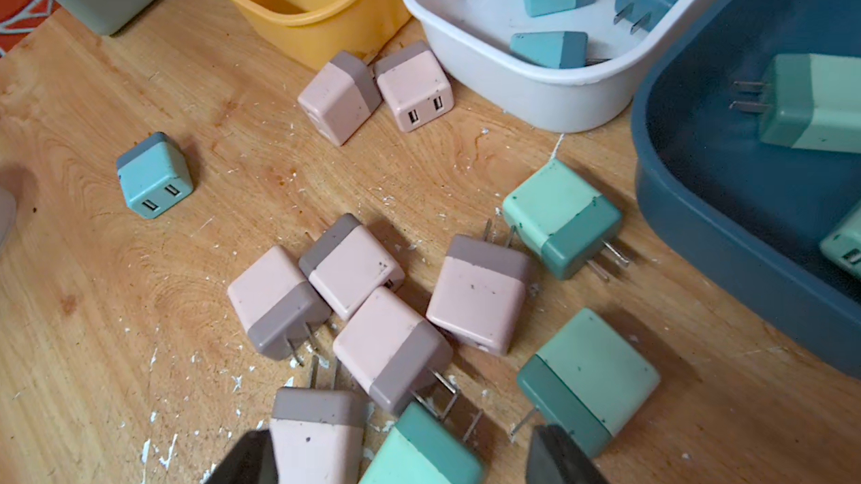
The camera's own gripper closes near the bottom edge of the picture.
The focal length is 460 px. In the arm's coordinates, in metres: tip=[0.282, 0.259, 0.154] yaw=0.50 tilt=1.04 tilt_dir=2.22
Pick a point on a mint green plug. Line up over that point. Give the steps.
Mint green plug: pixel (421, 480)
Going straight down, the gripper lands at: (469, 476)
Offset right in the image ≈ -0.020 m
Offset up in the image ≈ -0.002 m
Image right, in the arm's axes = (cos(yaw), sin(yaw)) = (cos(0.50), sin(0.50)) = (0.878, 0.479)
Image up, in the arm's axes = (-sin(yaw), cos(yaw)) = (-0.479, 0.878)
Move = offset right × image right + offset up × image up = -0.020 × (0.878, 0.479) + (-0.002) × (-0.479, 0.878) = (-0.017, -0.011) m
New position = tip + move = (0.282, 0.259) + (-0.017, -0.011) = (0.265, 0.248) m
Distance to move = √((-0.017)² + (-0.011)²) = 0.02025 m
Lined up to begin with (within 0.02 m)? 0.02025 ≥ 0.02, so no
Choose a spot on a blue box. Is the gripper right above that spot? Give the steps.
Blue box: pixel (153, 174)
Going straight down, the gripper lands at: (469, 476)
Offset right in the image ≈ -0.209 m
Offset up in the image ≈ 0.170 m
Image right, in the arm's axes = (cos(yaw), sin(yaw)) = (cos(0.50), sin(0.50)) = (0.878, 0.479)
Image up, in the arm's axes = (-sin(yaw), cos(yaw)) = (-0.479, 0.878)
Move = offset right × image right + offset up × image up = -0.209 × (0.878, 0.479) + 0.170 × (-0.479, 0.878) = (-0.265, 0.049) m
New position = tip + move = (0.282, 0.259) + (-0.265, 0.049) = (0.017, 0.308) m
Distance to move = √((-0.265)² + 0.049²) = 0.269 m
Lined up (within 0.02 m)? 0.269 ≥ 0.02, so no
